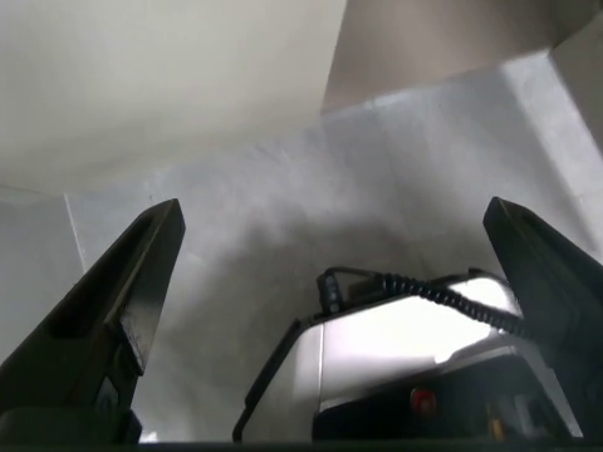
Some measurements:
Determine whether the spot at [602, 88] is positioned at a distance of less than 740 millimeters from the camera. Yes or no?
Yes

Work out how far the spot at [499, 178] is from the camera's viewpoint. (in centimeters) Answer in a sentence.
The z-distance from the camera to the spot at [499, 178] is 72.5 centimeters.

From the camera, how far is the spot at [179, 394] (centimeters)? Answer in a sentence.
The camera is separated from the spot at [179, 394] by 69.9 centimeters.

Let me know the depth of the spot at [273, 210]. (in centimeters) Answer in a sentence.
Measured from the camera, the spot at [273, 210] is 71.1 centimeters away.

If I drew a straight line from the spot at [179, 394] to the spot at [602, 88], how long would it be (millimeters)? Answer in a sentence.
The actual distance between the spot at [179, 394] and the spot at [602, 88] is close to 818 millimeters.

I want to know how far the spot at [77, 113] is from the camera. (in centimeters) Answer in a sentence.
In camera coordinates, the spot at [77, 113] has a depth of 32.4 centimeters.

